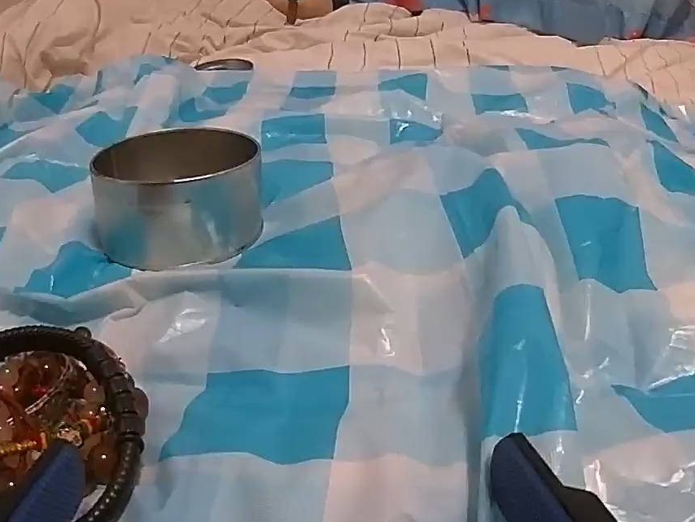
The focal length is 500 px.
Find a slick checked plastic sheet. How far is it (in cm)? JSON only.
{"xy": [448, 329], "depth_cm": 18.9}
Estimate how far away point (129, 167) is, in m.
0.30
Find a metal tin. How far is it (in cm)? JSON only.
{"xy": [176, 203], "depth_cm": 23.7}
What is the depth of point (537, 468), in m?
0.09
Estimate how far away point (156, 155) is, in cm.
30.9
